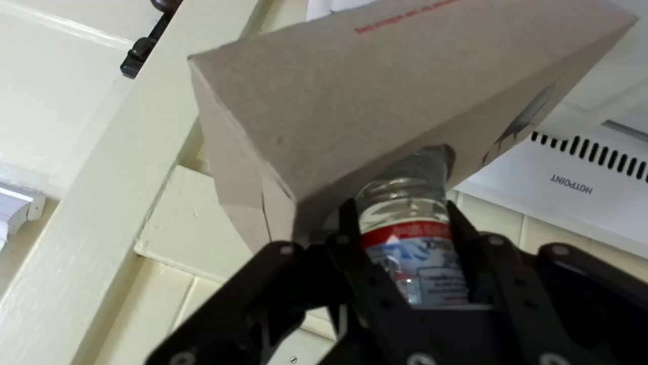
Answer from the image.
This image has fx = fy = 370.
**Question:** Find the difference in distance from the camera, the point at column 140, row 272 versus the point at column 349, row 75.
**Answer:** Depth difference is 22.9 centimetres.

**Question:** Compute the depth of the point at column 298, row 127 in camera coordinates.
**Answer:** 13.6 centimetres from the camera.

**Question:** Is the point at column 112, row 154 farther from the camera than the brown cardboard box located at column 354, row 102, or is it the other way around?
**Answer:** The point at column 112, row 154 is the farther one.

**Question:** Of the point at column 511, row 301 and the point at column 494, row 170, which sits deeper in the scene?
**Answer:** The point at column 494, row 170, it's more distant.

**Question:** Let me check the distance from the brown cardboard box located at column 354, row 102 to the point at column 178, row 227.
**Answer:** Best guess: 29.7 centimetres.

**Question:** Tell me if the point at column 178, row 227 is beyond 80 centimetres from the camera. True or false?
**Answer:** false

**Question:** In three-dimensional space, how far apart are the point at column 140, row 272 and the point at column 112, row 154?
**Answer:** The distance is about 13.0 centimetres.

